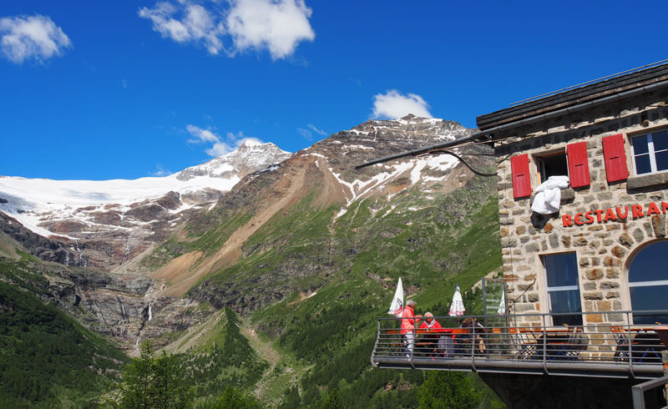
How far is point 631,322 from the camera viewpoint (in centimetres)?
1459

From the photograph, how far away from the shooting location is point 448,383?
214 feet

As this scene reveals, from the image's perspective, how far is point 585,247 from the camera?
622 inches

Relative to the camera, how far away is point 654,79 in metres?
15.0

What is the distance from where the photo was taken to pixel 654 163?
15.2 metres

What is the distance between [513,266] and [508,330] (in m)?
2.06

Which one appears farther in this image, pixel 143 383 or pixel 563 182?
pixel 143 383

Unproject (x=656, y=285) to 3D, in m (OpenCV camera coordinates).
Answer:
(9.00, 2.25, 14.62)

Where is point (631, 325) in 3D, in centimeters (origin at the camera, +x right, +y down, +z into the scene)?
(765, 312, 1347)

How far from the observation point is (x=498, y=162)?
1797cm

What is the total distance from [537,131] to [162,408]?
3751 cm

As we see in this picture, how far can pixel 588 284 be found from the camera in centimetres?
1556

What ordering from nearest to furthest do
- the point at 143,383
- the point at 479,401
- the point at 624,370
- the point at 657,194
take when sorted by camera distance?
the point at 624,370, the point at 657,194, the point at 143,383, the point at 479,401

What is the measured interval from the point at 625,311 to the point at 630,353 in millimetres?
1242

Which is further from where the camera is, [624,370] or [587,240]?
[587,240]

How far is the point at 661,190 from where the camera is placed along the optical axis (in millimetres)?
14812

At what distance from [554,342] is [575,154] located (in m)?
5.84

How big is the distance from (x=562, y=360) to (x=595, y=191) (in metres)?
5.16

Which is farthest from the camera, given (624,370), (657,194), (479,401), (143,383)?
(479,401)

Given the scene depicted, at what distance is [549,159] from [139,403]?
3770 cm

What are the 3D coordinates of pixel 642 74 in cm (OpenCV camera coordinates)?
(901, -379, 1530)

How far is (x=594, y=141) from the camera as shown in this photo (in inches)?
637

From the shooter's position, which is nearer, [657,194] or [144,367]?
[657,194]
